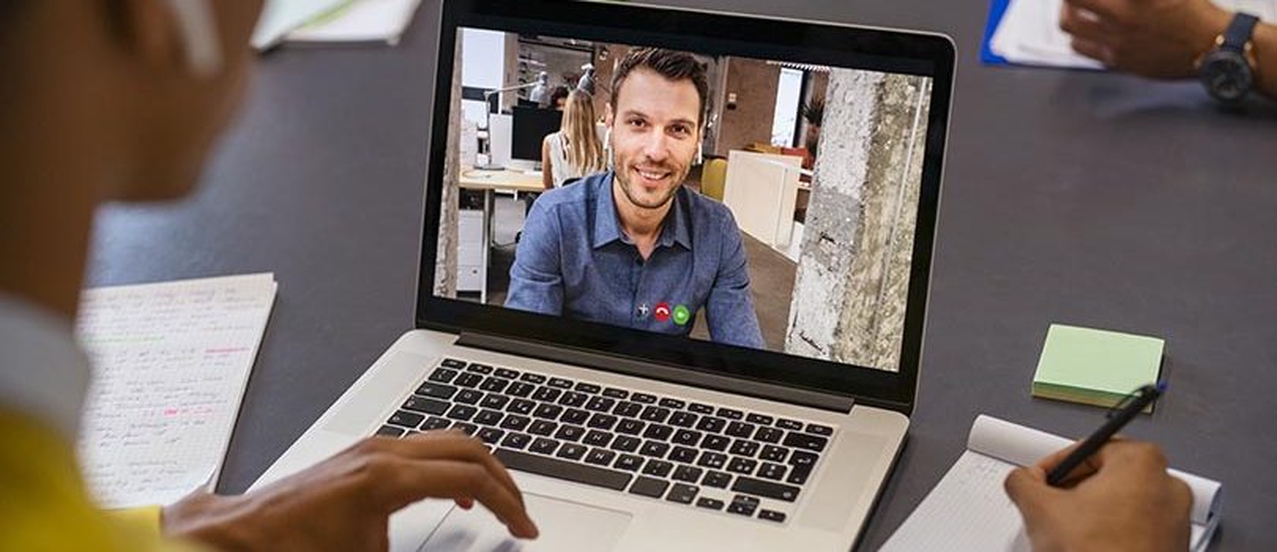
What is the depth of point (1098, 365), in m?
1.146
